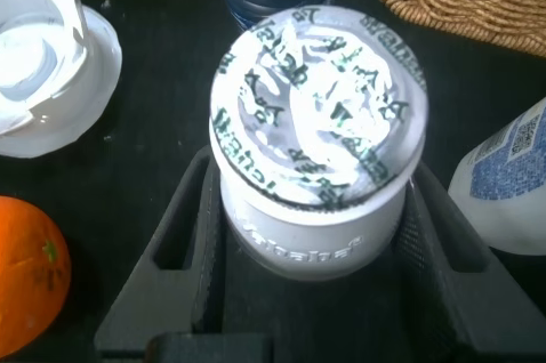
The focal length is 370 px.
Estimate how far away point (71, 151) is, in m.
0.21
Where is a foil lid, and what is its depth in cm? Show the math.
Location: (319, 89)
Edges: (234, 168), (403, 44)
Span in the image = √((403 - 234)² + (168 - 44)²) = 210 px
Actual span ≈ 5.0 cm
Distance from the camera = focal length × actual span / span in the image = 370 × 5.0 / 210 = 8.8 cm
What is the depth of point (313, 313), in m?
0.17
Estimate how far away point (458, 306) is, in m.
0.08
